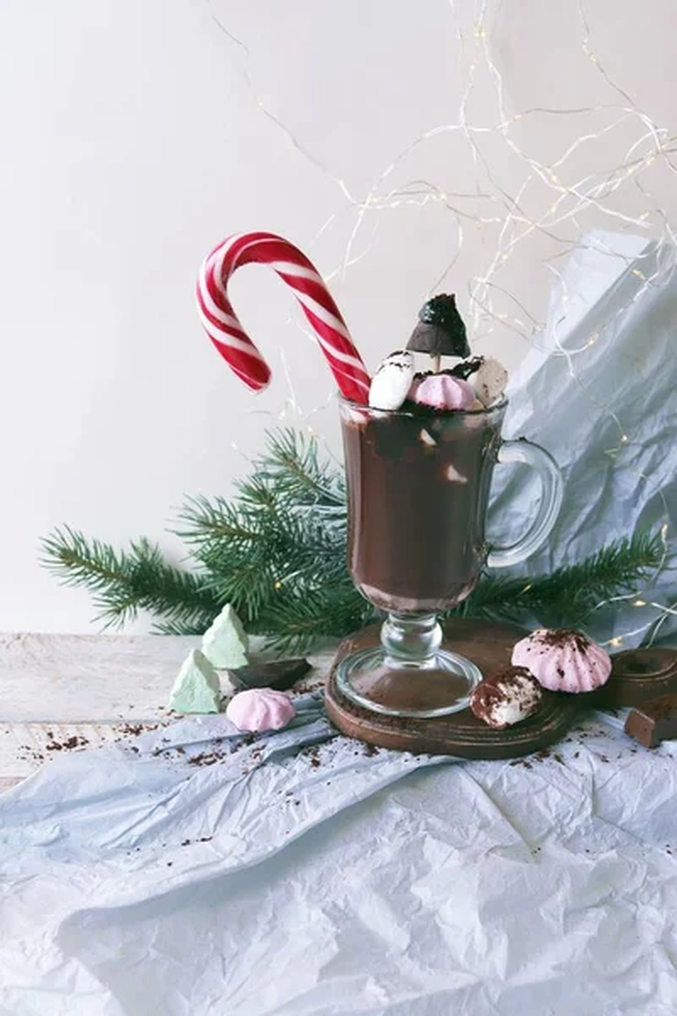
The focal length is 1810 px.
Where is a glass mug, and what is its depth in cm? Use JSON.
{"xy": [425, 544], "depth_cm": 86.2}
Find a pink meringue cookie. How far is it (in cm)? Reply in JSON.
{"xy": [564, 659], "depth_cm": 89.0}
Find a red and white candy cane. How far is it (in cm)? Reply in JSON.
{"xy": [303, 293], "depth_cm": 86.4}
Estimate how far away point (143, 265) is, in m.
1.00
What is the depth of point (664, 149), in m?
0.98
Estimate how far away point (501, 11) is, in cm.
95.6
